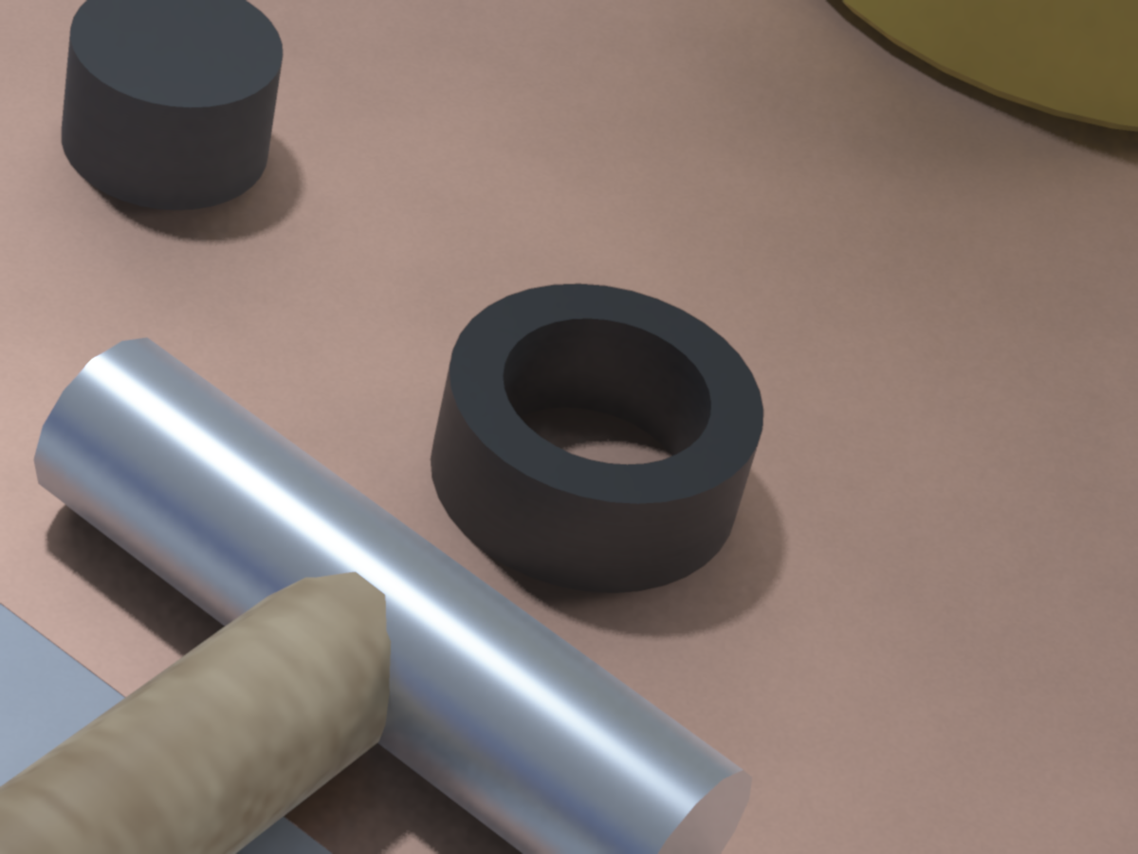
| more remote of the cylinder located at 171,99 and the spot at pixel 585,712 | The cylinder located at 171,99. |
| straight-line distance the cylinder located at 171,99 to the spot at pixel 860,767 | 15.4 cm. |
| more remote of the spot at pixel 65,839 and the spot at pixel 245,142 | The spot at pixel 245,142. |
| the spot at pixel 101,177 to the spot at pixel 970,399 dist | 14.7 cm. |
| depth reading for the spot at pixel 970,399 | 51.5 cm. |
